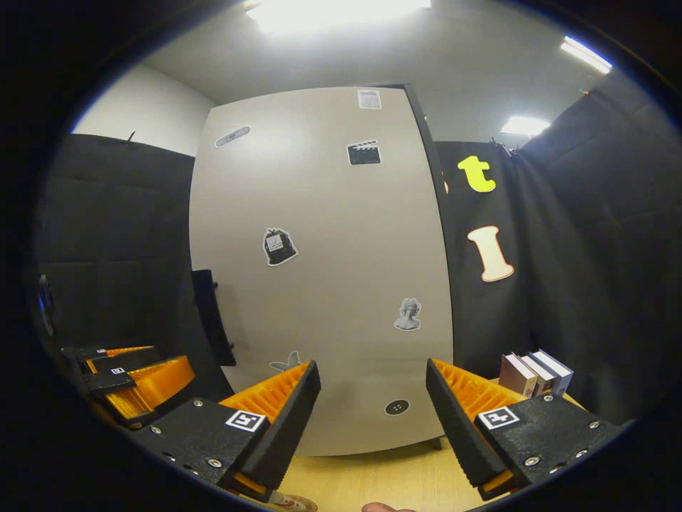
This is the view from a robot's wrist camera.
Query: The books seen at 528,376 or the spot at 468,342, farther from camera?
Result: The spot at 468,342 is further.
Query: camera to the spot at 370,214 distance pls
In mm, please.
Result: About 293 millimetres.
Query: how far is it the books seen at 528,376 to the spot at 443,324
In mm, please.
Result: 291 millimetres or so.
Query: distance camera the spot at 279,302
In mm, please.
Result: Maybe 281 millimetres.
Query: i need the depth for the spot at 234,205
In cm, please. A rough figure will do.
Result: About 28 centimetres.
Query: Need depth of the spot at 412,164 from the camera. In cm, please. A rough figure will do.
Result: It's roughly 30 centimetres from the lens.
